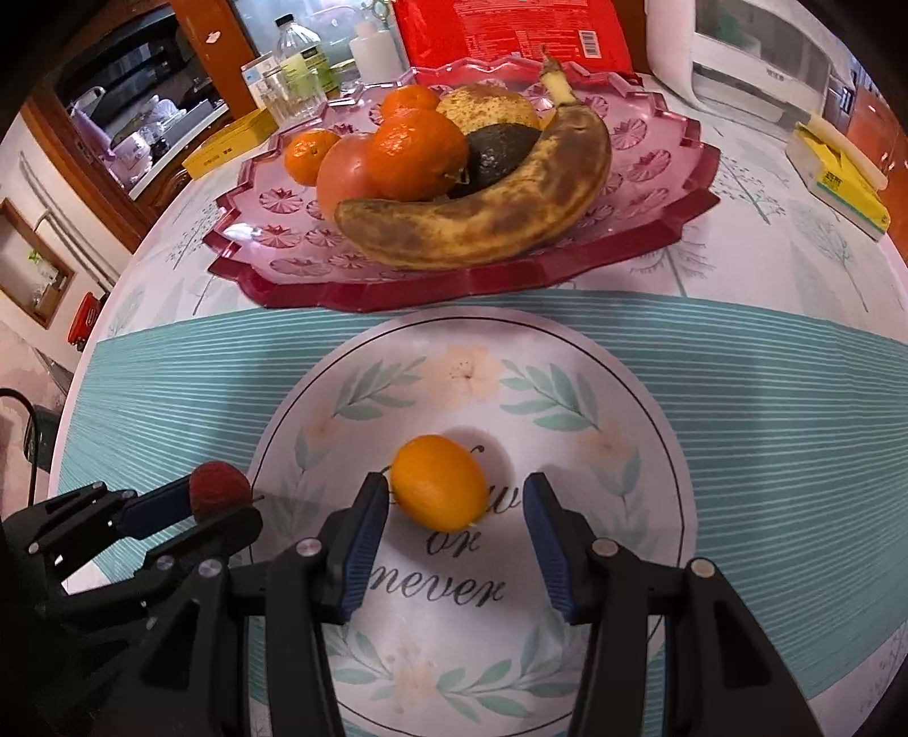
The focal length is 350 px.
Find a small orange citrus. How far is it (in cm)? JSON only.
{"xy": [440, 482], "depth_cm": 11.0}
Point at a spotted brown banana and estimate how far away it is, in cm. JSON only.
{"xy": [483, 226], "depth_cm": 12.4}
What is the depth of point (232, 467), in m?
0.121
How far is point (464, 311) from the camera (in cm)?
16.6
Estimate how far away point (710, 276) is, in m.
0.150
